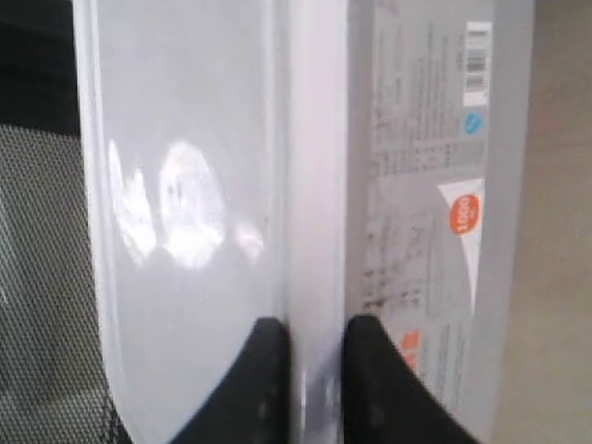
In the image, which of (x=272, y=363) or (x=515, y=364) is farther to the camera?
(x=515, y=364)

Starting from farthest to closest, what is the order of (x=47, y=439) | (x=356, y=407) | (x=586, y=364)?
(x=47, y=439) → (x=586, y=364) → (x=356, y=407)

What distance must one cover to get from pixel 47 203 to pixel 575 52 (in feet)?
0.832

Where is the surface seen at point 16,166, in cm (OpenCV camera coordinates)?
(-13.7, -2.8, 32.8)

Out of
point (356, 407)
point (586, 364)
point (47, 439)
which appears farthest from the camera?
point (47, 439)

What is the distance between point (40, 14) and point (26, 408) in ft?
0.619

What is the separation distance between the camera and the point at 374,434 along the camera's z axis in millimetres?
82

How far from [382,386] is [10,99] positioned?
11.35 inches

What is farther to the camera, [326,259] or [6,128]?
[6,128]

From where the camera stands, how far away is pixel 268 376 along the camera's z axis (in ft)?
0.312

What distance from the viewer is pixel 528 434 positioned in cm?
21.9

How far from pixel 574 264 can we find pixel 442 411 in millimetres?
143

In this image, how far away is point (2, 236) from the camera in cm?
32.1

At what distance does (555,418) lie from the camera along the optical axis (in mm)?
210

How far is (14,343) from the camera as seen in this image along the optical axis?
32.2cm

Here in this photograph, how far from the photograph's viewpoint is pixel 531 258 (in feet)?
0.741

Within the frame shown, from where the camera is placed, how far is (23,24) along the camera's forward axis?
31.7cm

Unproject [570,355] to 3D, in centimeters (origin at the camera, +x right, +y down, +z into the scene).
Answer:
(8.6, 4.2, 20.8)

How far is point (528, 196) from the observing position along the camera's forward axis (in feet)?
0.756

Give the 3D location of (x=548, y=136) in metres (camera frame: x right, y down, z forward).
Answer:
(0.088, -0.030, 0.226)

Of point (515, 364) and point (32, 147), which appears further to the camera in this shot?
point (32, 147)

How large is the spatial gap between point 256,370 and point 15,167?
27.0cm
